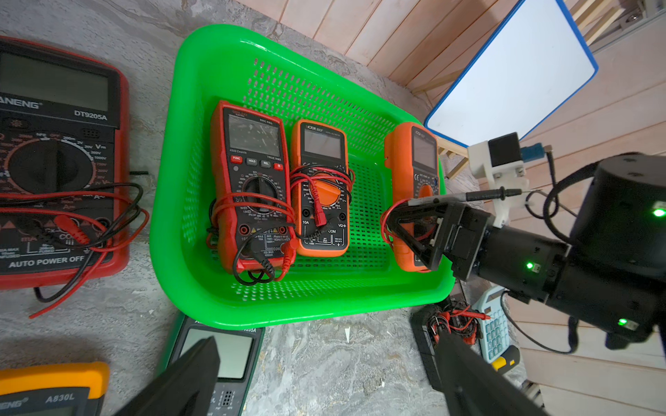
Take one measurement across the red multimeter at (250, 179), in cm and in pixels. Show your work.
Physical span ~ 16.4 cm
Edges: (248, 109), (253, 270)
Span in pixels = sqrt((253 - 248)**2 + (270 - 109)**2) = 161 px
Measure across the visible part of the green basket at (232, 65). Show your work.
Physical span ~ 26.7 cm
Edges: (272, 41), (309, 319)
Span in pixels = sqrt((309 - 272)**2 + (319 - 41)**2) = 280 px
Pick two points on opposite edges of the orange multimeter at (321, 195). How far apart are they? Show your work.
Physical span ~ 17.1 cm
Edges: (318, 122), (324, 257)
Span in pixels = sqrt((324 - 318)**2 + (257 - 122)**2) = 135 px
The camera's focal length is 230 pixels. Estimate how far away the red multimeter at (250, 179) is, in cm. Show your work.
Depth = focal length * physical span / span in pixels = 230 * 16.4 / 161 = 23.4 cm
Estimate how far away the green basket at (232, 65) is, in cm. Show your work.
Depth = focal length * physical span / span in pixels = 230 * 26.7 / 280 = 21.9 cm
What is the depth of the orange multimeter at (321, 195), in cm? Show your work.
Depth = focal length * physical span / span in pixels = 230 * 17.1 / 135 = 29.1 cm
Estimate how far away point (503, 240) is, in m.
0.218
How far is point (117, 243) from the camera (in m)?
0.191
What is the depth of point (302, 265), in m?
0.309
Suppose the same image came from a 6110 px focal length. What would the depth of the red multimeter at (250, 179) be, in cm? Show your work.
Depth = focal length * physical span / span in pixels = 6110 * 16.4 / 161 = 622.4 cm
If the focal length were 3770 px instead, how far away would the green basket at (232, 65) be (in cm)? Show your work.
Depth = focal length * physical span / span in pixels = 3770 * 26.7 / 280 = 359.5 cm
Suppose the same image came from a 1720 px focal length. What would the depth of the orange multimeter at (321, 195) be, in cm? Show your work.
Depth = focal length * physical span / span in pixels = 1720 * 17.1 / 135 = 217.9 cm
